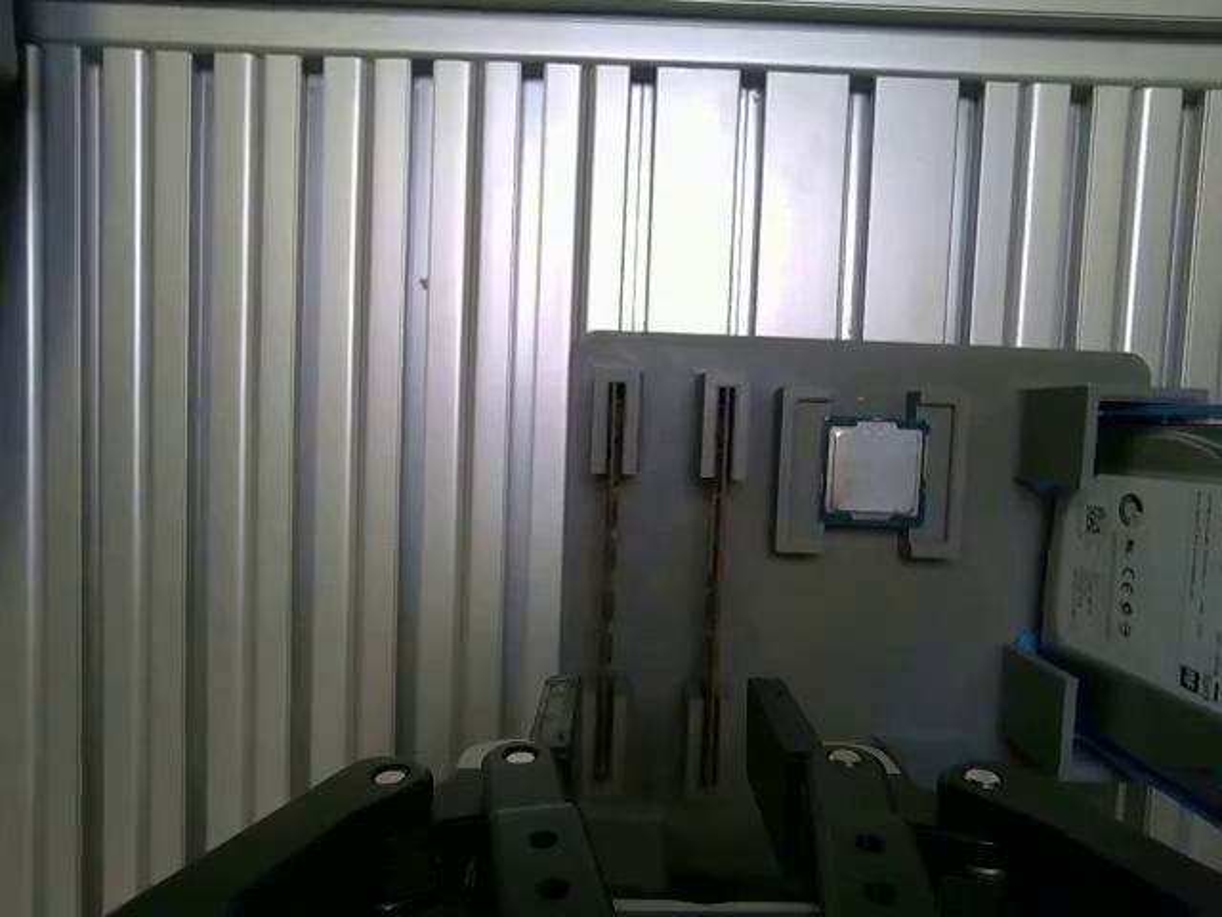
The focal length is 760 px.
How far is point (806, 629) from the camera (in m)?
0.272
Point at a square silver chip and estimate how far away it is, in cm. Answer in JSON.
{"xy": [875, 457], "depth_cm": 25.6}
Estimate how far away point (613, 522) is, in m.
0.267
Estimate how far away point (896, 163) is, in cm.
26.8
